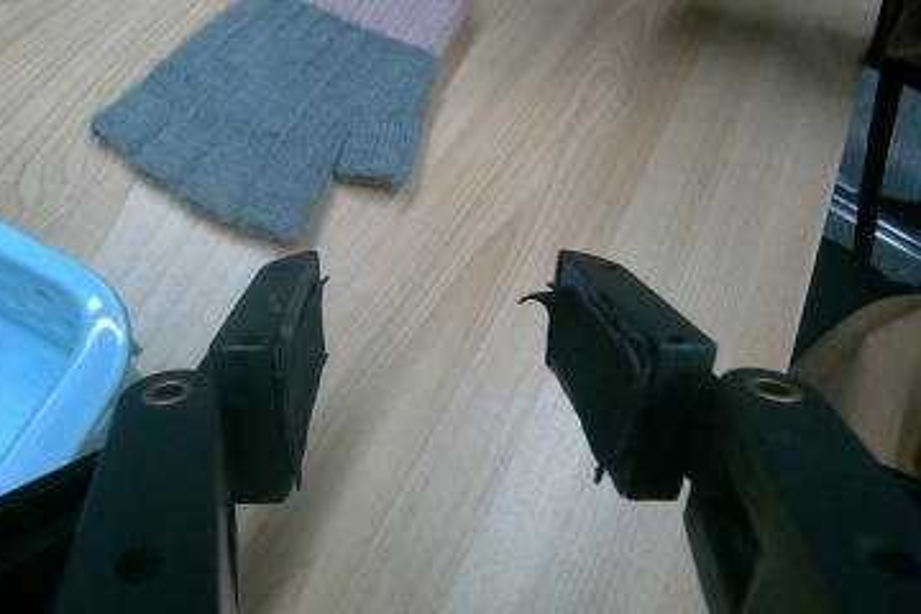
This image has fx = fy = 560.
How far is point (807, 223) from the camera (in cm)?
24.4
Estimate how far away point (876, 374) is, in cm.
23.3
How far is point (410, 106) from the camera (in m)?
0.23
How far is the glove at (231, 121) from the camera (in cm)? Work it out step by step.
True size ≈ 12.6 cm
Edge pixels: (93, 121), (423, 121)
Size in the image = 423 − 93 = 330 px
Depth = focal length × true size / size in the image = 560 × 12.6 / 330 = 21.4 cm
